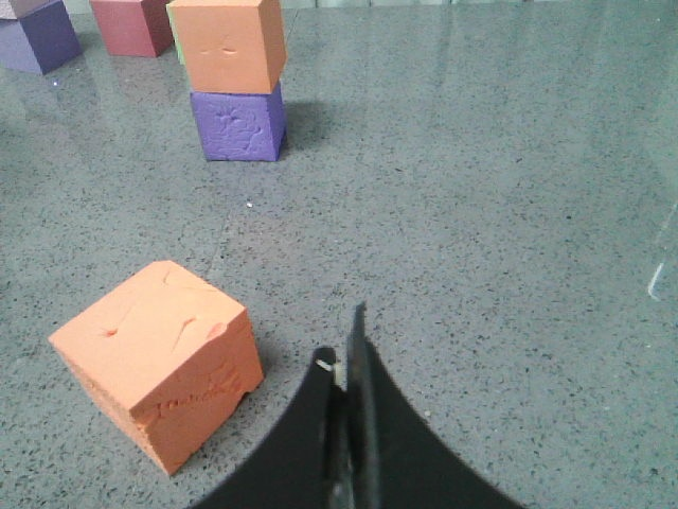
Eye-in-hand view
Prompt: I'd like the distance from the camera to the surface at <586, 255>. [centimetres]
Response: 33 centimetres

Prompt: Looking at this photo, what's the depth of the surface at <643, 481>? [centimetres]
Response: 23 centimetres

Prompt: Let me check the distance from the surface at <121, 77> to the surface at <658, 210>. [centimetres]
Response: 51 centimetres

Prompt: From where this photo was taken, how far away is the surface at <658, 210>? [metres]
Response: 0.36 metres

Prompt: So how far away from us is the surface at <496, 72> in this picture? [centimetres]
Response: 52 centimetres

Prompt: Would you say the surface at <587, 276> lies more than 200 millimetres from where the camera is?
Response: yes

